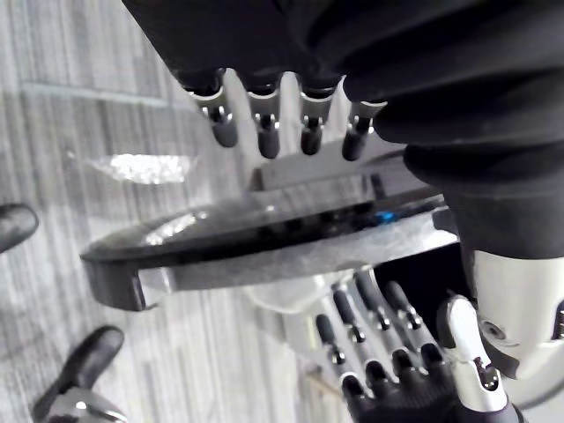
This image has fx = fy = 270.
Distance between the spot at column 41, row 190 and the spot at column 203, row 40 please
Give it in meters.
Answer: 0.584
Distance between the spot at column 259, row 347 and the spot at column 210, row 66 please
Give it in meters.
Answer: 0.834
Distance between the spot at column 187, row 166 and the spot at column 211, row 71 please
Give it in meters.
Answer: 0.600
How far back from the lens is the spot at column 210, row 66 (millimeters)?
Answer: 87
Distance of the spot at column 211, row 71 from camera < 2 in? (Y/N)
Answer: N
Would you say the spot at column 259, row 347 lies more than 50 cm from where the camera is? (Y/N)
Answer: Y
